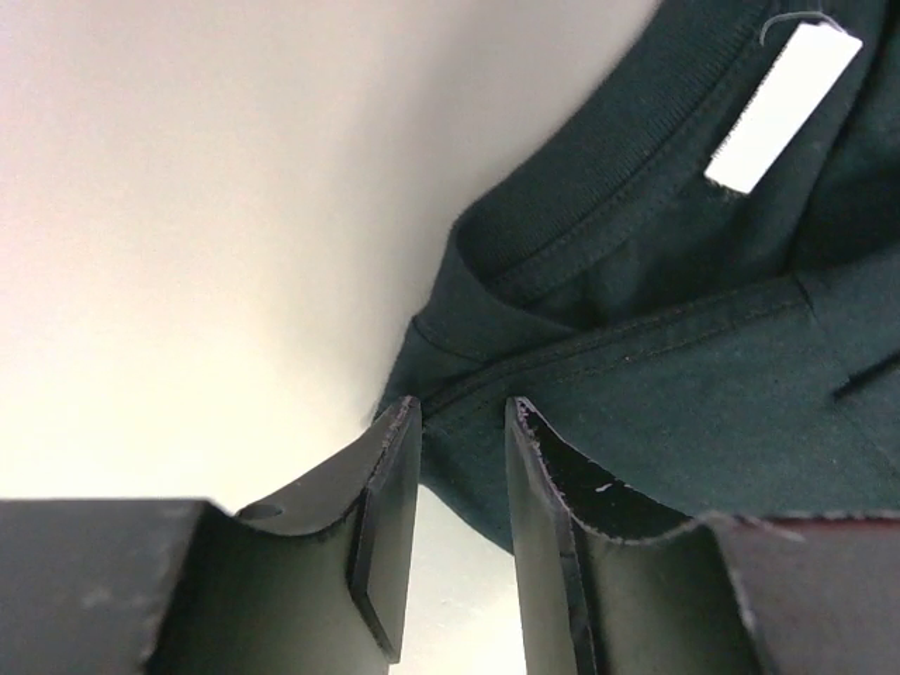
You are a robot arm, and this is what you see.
Question: If this photo were printed and then turned round through a full circle, which side would the black t-shirt located at (701,331) be on, left or right? Return JSON.
Answer: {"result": "right"}

Question: Would rotating the camera to the right push the black t-shirt located at (701,331) further from the centre of view? Return JSON.
Answer: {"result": "no"}

